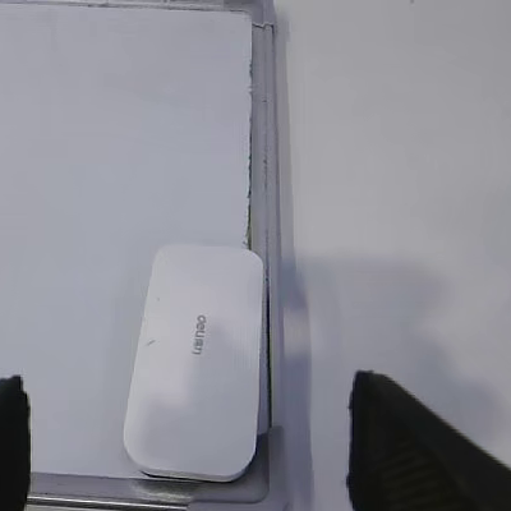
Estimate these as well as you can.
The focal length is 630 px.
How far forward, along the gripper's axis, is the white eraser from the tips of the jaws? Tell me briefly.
Around 16.0 cm to go.
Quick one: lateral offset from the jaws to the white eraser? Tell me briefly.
Should be 0.8 cm right.
